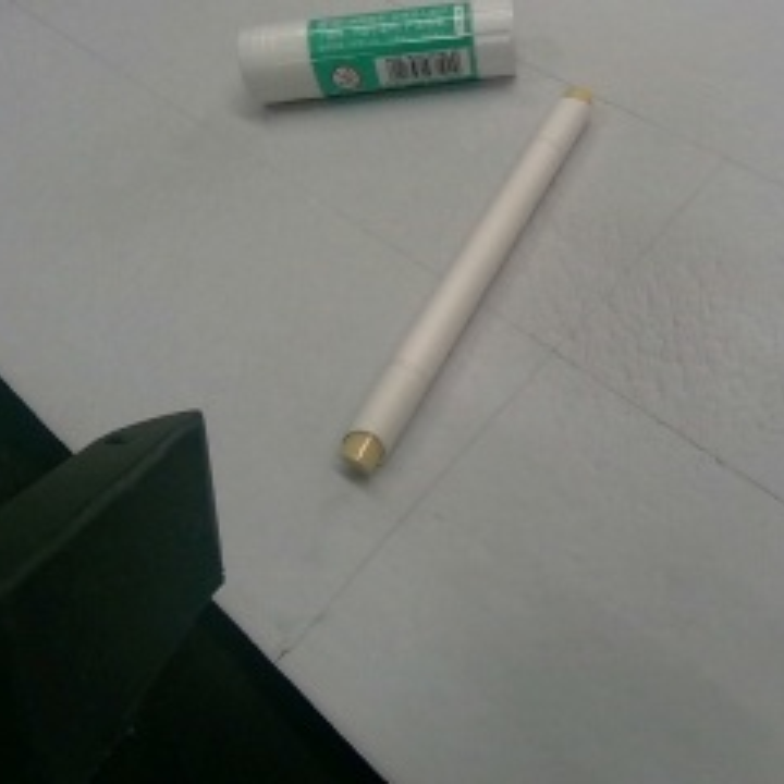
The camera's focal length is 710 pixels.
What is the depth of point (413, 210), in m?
0.23
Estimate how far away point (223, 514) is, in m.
0.19
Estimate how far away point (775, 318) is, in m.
0.20
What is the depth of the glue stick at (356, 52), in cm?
24.6
